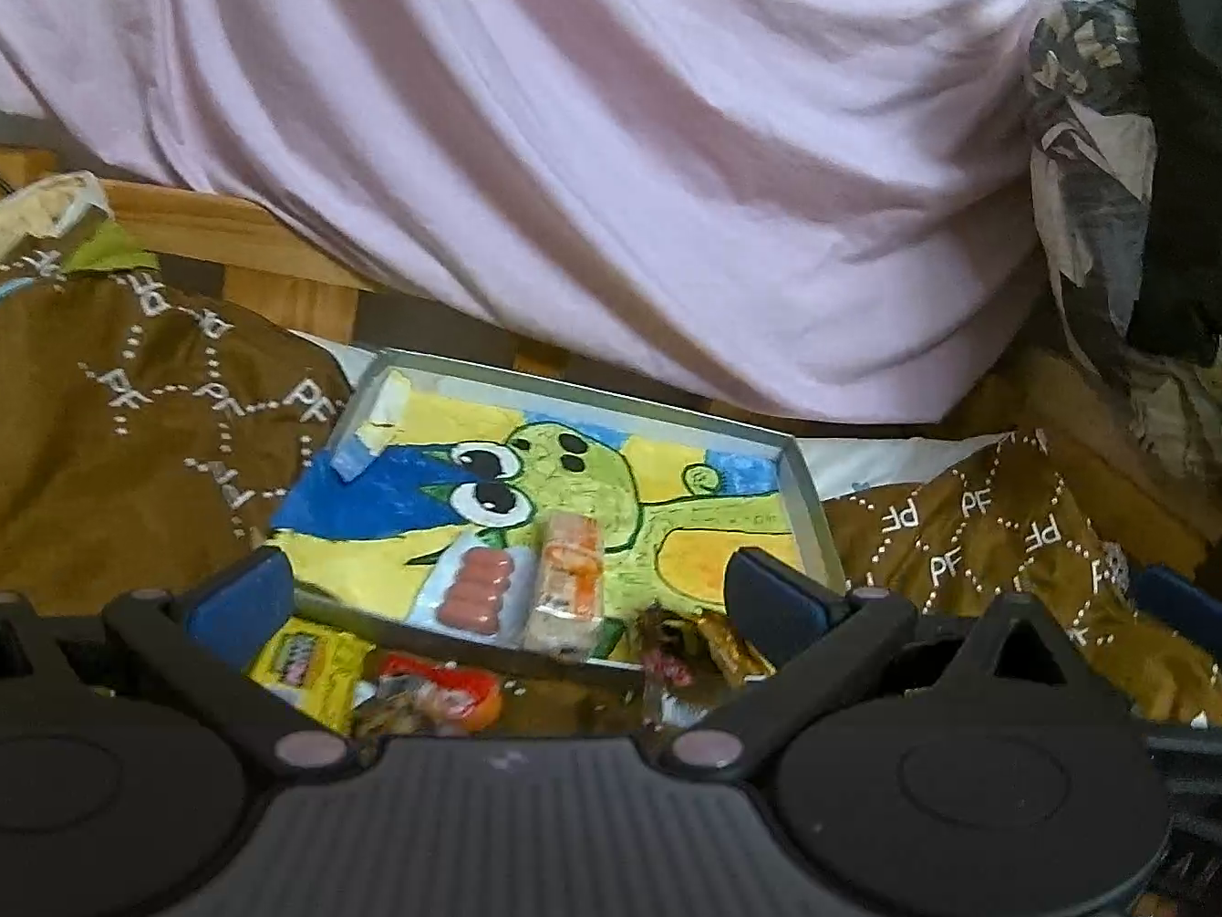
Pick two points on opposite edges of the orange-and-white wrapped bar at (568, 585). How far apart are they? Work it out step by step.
Actual size ~ 3.6 cm
Opposite edges: (536, 579), (603, 592)
Apparent size = sqrt((603 - 536)**2 + (592 - 579)**2) = 68 px
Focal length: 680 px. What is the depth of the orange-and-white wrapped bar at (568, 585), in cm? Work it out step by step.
Depth = focal length * actual size / apparent size = 680 * 3.6 / 68 = 36.0 cm
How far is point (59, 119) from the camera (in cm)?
46.9
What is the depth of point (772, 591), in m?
0.110
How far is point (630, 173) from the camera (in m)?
0.539
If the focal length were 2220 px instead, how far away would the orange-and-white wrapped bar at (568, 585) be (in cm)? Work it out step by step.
Depth = focal length * actual size / apparent size = 2220 * 3.6 / 68 = 117.5 cm
